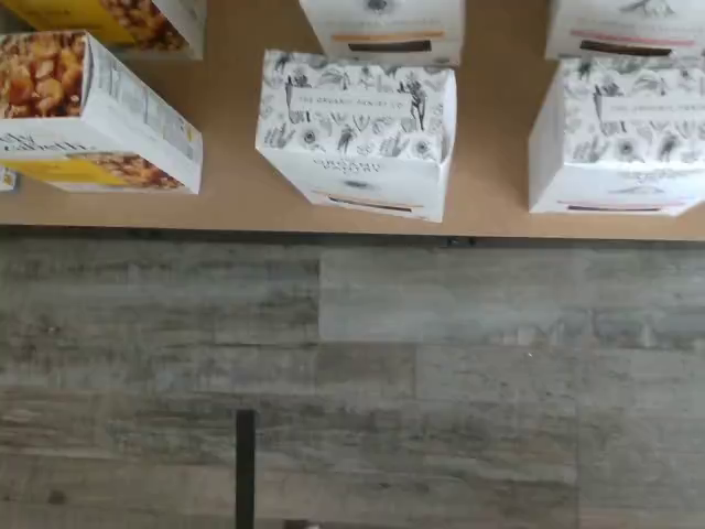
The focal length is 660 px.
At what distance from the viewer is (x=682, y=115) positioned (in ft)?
1.281

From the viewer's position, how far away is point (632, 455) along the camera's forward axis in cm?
61.0

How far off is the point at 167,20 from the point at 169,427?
1.258ft

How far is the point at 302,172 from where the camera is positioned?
0.471 meters

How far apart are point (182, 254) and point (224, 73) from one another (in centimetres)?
18.8

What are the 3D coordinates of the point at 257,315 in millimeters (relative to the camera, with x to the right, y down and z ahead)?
(-106, 40, 673)

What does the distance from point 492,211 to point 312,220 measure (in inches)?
6.35

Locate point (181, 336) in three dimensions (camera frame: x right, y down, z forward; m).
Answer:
(-0.185, 0.061, 0.680)

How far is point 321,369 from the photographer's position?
65.8 cm

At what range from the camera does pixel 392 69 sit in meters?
0.407

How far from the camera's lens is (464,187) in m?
0.587

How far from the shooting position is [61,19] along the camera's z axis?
0.553m

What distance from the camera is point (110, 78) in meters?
0.447

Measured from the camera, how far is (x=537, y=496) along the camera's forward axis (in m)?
0.617

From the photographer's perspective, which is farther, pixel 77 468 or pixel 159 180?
pixel 77 468

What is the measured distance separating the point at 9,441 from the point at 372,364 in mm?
389

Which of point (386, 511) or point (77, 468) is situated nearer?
point (386, 511)

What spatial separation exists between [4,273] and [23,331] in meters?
0.066

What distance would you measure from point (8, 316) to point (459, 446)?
48.8 centimetres

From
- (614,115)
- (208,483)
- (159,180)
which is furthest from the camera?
(208,483)

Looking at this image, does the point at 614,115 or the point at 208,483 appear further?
the point at 208,483

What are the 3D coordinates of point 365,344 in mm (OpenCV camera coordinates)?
(3, 67, 655)

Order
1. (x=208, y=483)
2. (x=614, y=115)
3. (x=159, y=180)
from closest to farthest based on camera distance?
(x=614, y=115) → (x=159, y=180) → (x=208, y=483)
